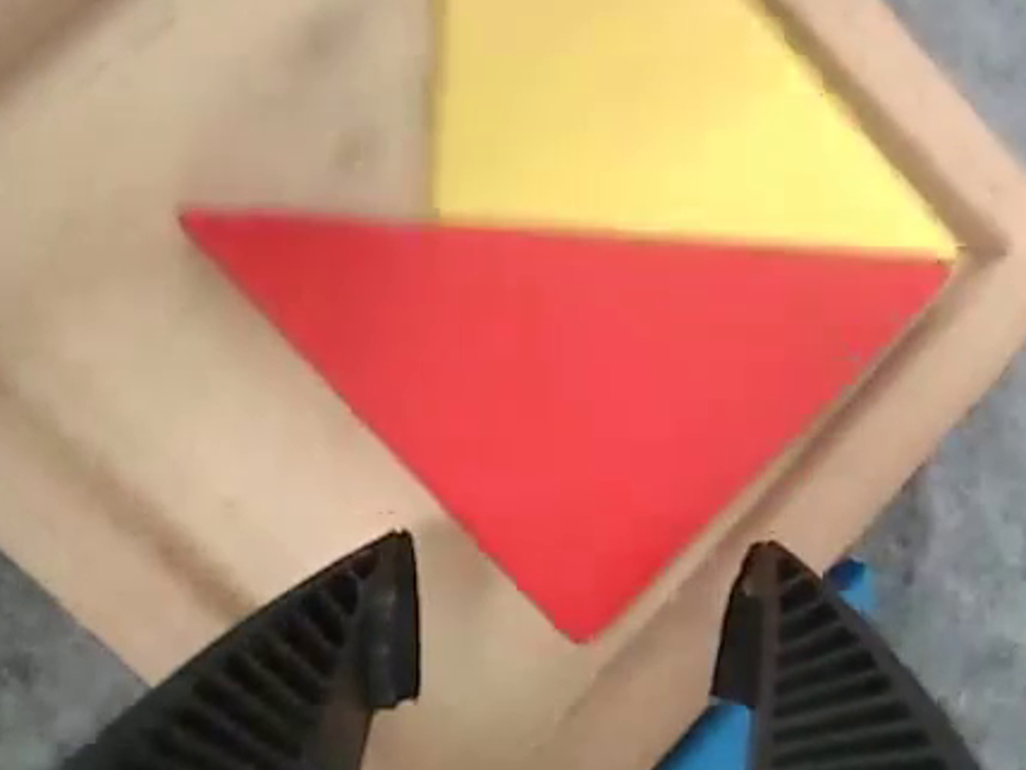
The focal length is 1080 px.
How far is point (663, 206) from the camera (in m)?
0.14
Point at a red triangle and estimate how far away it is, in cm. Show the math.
Location: (582, 388)
Endpoints: (539, 605), (566, 233)
Span in the image = √((566 − 539)² + (605 − 233)²) = 373 px
True span ≈ 4.7 cm
Depth = focal length × true span / span in the image = 1080 × 4.7 / 373 = 13.6 cm
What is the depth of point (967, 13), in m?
0.16
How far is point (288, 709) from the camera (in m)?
0.10
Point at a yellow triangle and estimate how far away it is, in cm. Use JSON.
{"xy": [625, 89], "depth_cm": 13.7}
